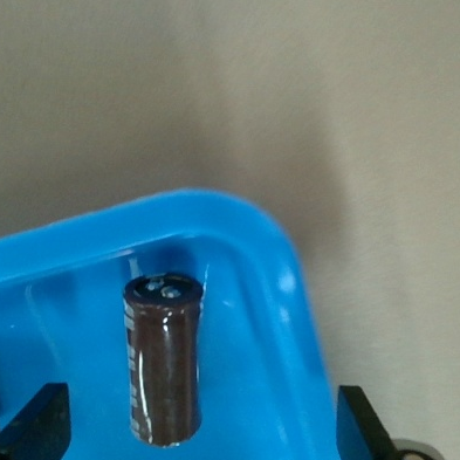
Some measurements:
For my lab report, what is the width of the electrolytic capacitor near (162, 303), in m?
0.024m wide.
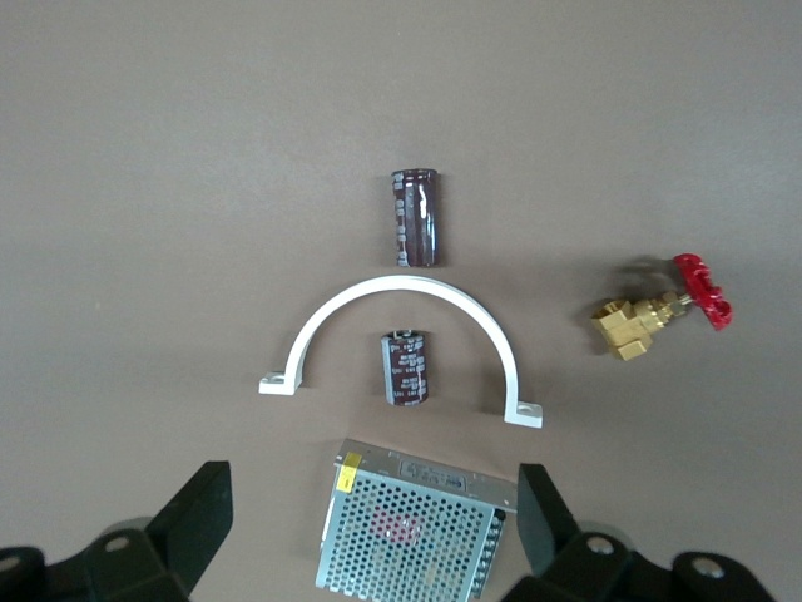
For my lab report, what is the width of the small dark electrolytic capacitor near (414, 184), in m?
0.026m wide.
